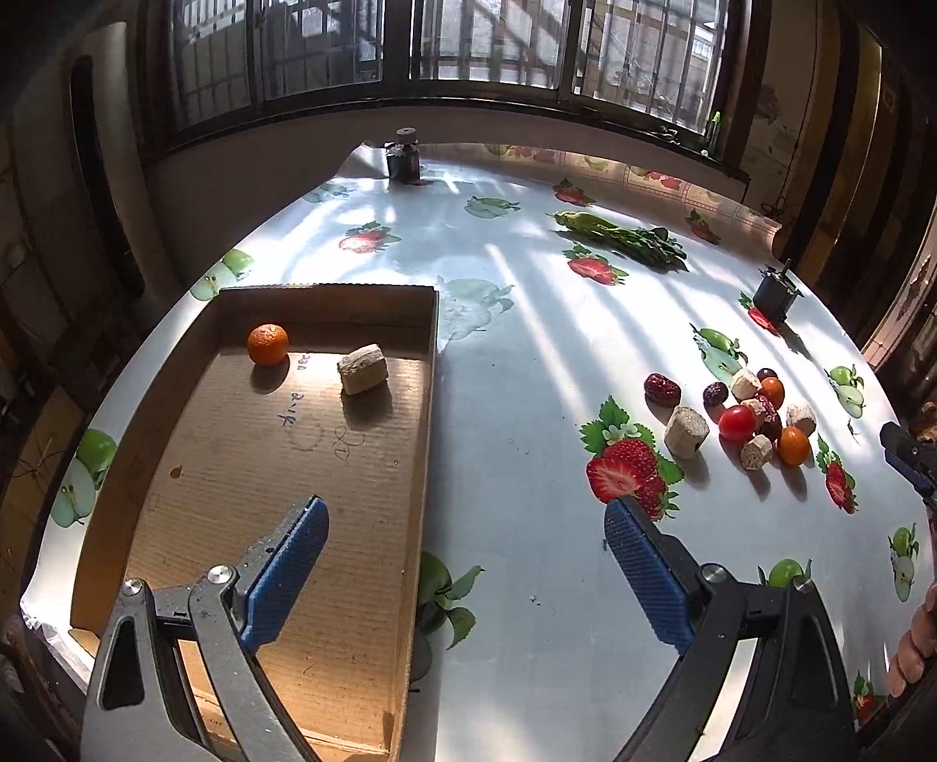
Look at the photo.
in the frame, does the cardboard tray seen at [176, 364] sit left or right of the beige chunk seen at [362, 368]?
Left.

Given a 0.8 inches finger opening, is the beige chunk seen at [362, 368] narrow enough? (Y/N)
N.

